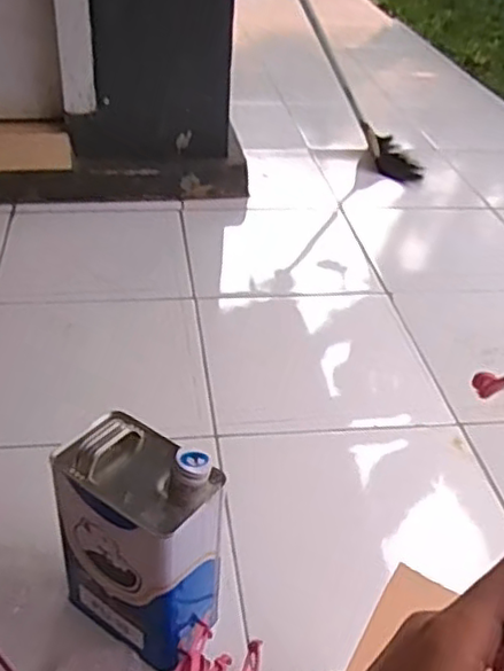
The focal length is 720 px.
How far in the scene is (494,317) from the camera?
138.3cm

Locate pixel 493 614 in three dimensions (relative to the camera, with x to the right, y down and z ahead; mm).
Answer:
(84, 98, 252)

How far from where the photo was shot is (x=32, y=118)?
1.601m

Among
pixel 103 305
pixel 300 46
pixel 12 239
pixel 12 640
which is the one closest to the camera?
pixel 12 640

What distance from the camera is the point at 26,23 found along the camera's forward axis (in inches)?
59.75

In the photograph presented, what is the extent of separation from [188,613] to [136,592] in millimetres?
102

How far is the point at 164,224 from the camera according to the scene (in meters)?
1.590

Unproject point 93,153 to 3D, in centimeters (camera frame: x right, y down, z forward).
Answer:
(-35.9, -41.3, 162.0)

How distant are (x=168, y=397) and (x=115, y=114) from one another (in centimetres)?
77.6

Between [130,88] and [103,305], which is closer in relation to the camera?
[103,305]

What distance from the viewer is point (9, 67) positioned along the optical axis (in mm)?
1546

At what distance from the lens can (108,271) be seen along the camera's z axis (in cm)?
142.1

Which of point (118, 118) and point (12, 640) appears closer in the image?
point (12, 640)

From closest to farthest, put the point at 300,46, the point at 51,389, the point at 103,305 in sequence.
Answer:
the point at 51,389 → the point at 103,305 → the point at 300,46

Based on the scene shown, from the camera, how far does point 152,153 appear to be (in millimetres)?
1642

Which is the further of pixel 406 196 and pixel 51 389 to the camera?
pixel 406 196

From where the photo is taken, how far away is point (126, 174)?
1.650m

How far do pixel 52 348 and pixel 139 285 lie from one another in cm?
25.0

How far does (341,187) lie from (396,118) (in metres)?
0.434

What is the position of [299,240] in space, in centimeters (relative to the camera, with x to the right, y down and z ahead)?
(12.6, -25.7, 194.2)

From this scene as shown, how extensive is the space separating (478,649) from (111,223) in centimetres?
143.3

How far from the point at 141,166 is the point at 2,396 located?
2.389ft

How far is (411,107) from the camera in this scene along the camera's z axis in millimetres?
2349
